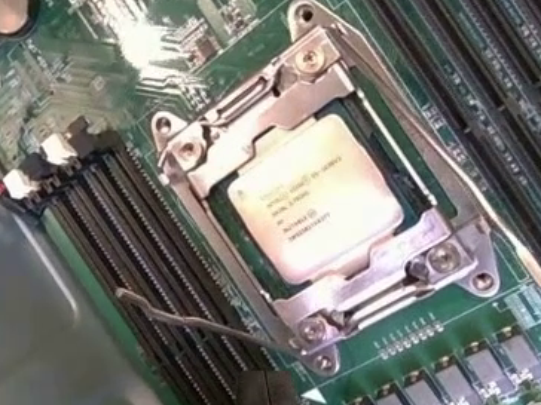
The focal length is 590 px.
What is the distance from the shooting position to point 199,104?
0.190 metres

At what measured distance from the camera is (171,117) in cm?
19.2

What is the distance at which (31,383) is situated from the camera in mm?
171

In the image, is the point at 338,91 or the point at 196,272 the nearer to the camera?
the point at 338,91

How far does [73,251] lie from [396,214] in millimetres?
115

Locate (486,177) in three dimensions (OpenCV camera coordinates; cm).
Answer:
(6.1, -0.7, 17.1)

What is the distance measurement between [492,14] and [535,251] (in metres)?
0.067

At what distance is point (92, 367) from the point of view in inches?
7.78

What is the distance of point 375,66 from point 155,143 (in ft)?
0.245

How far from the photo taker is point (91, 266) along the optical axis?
206 millimetres

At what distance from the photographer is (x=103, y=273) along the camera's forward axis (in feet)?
0.673

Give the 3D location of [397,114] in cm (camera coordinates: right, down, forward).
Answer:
(3.6, -2.5, 17.5)

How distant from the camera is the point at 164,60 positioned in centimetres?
19.0

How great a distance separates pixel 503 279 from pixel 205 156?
0.097 meters

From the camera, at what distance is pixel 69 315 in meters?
0.202

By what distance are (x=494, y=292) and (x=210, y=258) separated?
0.292 ft

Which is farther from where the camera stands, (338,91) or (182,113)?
(182,113)

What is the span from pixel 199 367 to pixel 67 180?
0.080m

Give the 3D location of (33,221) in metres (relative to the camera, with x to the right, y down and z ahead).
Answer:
(-0.086, 0.007, 0.205)

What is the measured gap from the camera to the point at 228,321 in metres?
0.199
